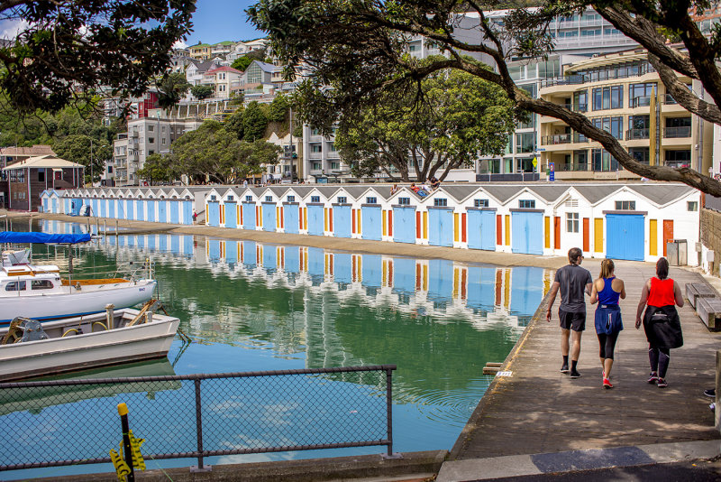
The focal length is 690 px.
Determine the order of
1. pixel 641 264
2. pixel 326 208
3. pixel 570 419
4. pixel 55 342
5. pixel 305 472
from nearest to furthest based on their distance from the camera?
1. pixel 305 472
2. pixel 570 419
3. pixel 55 342
4. pixel 641 264
5. pixel 326 208

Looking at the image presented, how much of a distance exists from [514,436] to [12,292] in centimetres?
2153

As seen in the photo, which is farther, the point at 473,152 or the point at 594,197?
the point at 473,152

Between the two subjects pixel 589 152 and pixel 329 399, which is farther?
pixel 589 152

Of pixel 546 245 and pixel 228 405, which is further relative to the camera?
pixel 546 245

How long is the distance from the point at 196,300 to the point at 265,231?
32796mm

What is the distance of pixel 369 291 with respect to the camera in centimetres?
3456

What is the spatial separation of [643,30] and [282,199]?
175ft

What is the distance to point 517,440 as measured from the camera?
32.7 feet

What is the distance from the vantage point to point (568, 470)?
8.76m

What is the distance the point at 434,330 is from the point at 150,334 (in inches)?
396

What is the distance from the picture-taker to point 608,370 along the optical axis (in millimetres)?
12359

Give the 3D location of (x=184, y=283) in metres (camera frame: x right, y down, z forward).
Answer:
(-9.73, 2.36, 38.31)

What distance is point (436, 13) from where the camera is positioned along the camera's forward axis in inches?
562

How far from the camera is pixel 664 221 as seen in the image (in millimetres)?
36688

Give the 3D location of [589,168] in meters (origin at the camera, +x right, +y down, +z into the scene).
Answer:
(22.19, -7.02, 67.12)

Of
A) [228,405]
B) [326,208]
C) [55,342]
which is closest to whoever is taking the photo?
[228,405]

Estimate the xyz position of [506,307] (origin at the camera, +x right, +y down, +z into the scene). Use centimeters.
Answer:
(616, 280, 2936)

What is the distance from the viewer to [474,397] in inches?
684

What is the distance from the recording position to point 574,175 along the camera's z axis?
68312mm

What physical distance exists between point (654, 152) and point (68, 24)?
171 feet

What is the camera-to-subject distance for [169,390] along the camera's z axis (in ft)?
65.1

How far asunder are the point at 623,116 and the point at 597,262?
98.2 feet
